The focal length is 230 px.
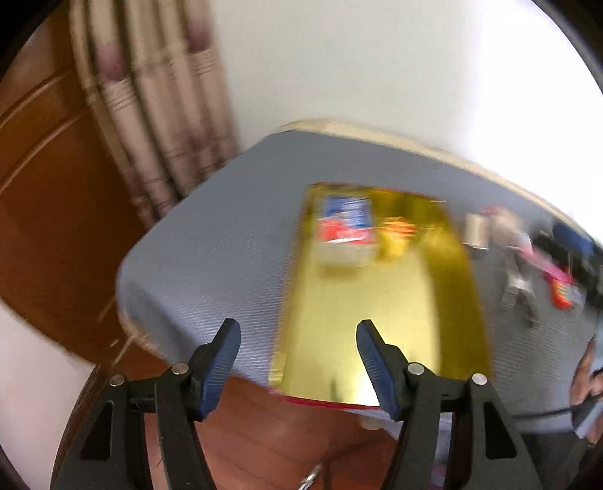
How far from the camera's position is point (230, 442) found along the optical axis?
1.835 feet

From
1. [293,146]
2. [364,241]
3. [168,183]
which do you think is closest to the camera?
[364,241]

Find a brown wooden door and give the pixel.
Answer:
(45, 196)

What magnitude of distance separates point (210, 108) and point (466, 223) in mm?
781

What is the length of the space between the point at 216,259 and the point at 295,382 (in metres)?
0.179

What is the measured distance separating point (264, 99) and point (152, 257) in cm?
60.5

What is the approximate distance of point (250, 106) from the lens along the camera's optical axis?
647mm

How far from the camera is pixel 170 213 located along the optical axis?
0.362 m

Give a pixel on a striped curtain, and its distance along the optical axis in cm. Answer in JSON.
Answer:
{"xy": [151, 113], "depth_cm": 45.8}

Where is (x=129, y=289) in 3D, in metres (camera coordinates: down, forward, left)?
(0.049, 0.300, 0.271)

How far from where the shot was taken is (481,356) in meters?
0.143

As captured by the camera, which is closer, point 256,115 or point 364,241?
point 364,241

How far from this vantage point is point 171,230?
1.090 ft

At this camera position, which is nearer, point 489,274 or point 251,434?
point 489,274

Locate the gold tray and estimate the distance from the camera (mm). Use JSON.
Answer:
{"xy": [381, 313], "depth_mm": 226}

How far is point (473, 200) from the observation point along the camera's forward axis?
336 mm

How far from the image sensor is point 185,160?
0.642 metres

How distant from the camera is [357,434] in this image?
556 mm

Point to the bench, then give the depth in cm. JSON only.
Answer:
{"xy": [211, 249], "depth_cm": 29.9}

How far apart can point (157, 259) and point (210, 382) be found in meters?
0.290

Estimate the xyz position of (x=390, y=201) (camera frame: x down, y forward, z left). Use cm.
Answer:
(-7.5, 27.5, -12.0)

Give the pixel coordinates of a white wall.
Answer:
(377, 57)
